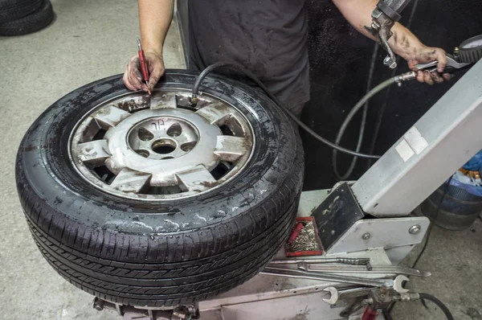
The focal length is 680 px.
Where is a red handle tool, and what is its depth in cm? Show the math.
Location: (144, 66)
Edges: (138, 39), (149, 95)
Size in pixels = √((149 − 138)² + (95 − 39)²) = 57 px
Actual size ≈ 14.9 cm
Depth = focal length × actual size ÷ size in pixels = 680 × 14.9 ÷ 57 = 177.8 cm
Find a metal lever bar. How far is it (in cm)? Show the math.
Location: (340, 278)
Edges: (261, 272), (407, 289)
Size in pixels = √((407 − 261)² + (289 − 272)²) = 147 px
Actual size ≈ 37.7 cm
Depth = focal length × actual size ÷ size in pixels = 680 × 37.7 ÷ 147 = 174.4 cm
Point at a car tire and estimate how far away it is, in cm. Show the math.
Location: (161, 227)
Edges: (23, 210), (298, 195)
Size in pixels = √((298 − 23)² + (210 − 195)²) = 275 px
Actual size ≈ 61.4 cm
Depth = focal length × actual size ÷ size in pixels = 680 × 61.4 ÷ 275 = 151.8 cm
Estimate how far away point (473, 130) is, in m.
1.586
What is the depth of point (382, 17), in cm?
157.2
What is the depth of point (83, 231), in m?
1.453
